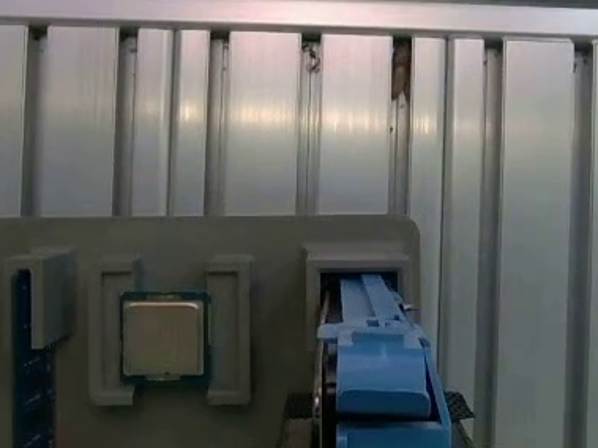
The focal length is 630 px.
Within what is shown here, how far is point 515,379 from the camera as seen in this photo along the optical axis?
0.898 feet

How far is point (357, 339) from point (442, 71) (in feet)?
0.542

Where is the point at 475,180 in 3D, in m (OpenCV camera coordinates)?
(0.077, -0.019, 0.270)

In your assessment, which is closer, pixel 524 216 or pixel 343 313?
pixel 343 313

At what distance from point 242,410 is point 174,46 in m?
0.159

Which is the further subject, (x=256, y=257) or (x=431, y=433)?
(x=256, y=257)

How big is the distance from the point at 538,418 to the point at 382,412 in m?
0.180

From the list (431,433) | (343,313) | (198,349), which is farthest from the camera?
(198,349)

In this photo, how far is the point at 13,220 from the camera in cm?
27.0

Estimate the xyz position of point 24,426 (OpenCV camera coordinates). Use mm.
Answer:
(-106, 78, 251)

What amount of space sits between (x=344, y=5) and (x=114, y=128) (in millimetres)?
114

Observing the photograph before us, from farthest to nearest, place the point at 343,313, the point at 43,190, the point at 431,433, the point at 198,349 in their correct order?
the point at 43,190 → the point at 198,349 → the point at 343,313 → the point at 431,433

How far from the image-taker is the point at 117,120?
0.907 feet

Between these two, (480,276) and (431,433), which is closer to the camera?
(431,433)

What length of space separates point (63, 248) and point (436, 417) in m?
0.191

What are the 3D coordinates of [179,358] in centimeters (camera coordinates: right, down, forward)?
(-4.7, 5.3, 25.6)

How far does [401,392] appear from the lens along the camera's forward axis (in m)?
0.124

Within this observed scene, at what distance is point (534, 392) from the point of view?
274 mm

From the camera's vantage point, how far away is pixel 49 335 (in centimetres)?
25.3

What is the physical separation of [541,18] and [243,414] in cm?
21.3

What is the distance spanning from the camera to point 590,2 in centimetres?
26.7

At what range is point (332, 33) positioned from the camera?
27.0 centimetres

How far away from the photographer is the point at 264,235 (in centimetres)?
26.4
